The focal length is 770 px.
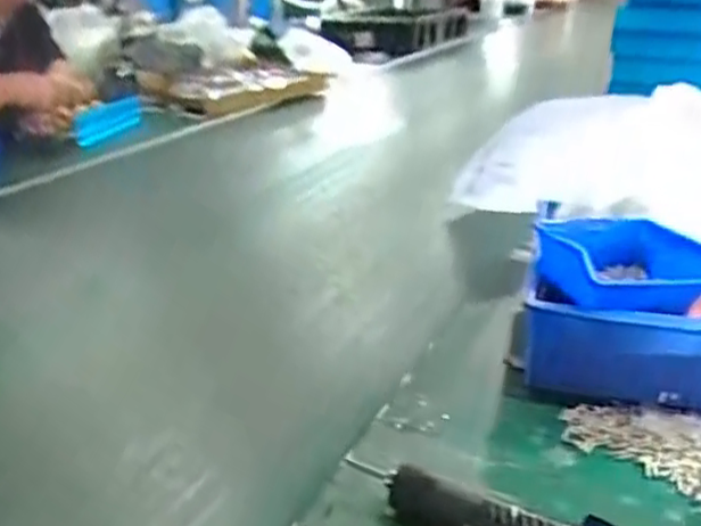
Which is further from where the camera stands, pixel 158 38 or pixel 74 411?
pixel 158 38

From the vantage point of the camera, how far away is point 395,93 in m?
1.834

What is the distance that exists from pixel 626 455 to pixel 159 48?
4.623 ft

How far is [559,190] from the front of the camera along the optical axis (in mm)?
1228

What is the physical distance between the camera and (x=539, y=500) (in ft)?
1.761

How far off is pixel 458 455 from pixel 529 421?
0.074 metres

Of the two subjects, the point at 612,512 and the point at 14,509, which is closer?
the point at 612,512

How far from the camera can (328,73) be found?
5.726 ft

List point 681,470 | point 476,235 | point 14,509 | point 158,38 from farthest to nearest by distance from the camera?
point 158,38
point 14,509
point 476,235
point 681,470

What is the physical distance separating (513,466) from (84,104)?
1122 millimetres

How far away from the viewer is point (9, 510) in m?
1.393

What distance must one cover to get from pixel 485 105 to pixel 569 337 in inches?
69.63

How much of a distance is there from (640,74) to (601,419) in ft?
4.039

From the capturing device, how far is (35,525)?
142.5cm

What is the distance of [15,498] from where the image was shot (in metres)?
1.404

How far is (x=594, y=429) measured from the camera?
596 mm

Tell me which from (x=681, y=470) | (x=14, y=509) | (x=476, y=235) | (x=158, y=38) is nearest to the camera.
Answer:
(x=681, y=470)

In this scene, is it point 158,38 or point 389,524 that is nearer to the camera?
point 389,524

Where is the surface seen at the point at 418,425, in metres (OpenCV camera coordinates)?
(0.053, 0.128, 0.603)

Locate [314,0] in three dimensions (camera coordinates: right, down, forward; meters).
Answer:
(-0.110, -0.808, 2.358)

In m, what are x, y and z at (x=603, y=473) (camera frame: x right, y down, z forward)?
(0.181, 0.150, 0.546)

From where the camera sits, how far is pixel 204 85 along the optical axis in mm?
1549

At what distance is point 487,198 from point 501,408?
0.519m
